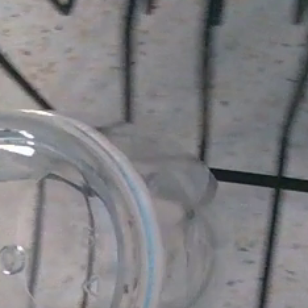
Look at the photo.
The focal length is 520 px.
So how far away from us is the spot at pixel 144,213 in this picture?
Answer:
3.8 in
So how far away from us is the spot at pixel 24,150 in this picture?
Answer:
4.0 in
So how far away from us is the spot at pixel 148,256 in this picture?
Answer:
3.8 in
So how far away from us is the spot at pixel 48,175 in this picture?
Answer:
4.0 in
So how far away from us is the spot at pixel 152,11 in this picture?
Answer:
8.0 in
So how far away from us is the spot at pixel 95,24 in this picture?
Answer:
8.1 in
